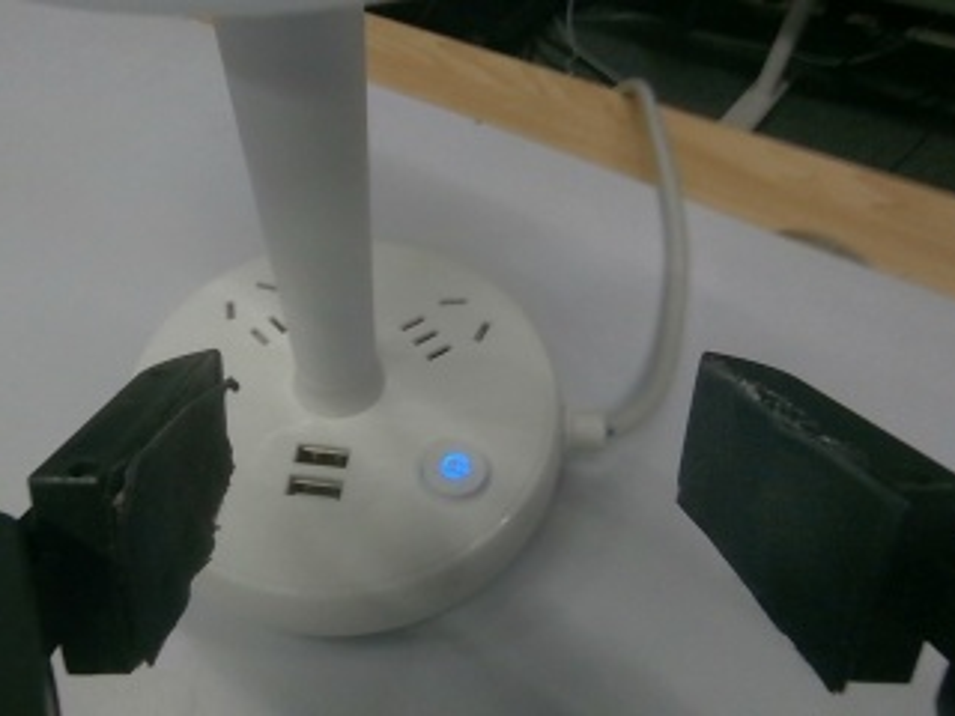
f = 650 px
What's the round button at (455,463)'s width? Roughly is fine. 16 mm
